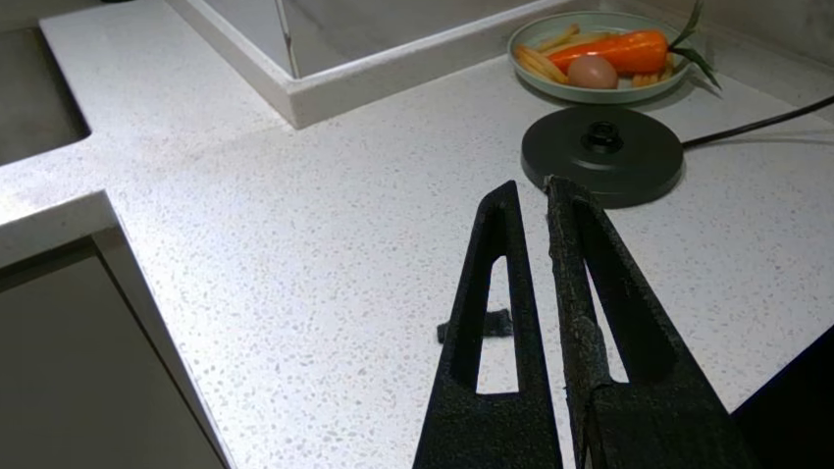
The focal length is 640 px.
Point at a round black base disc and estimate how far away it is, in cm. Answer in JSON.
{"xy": [605, 147], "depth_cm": 53.6}
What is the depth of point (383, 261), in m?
0.468
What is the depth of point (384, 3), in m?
0.616
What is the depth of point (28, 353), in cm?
59.1
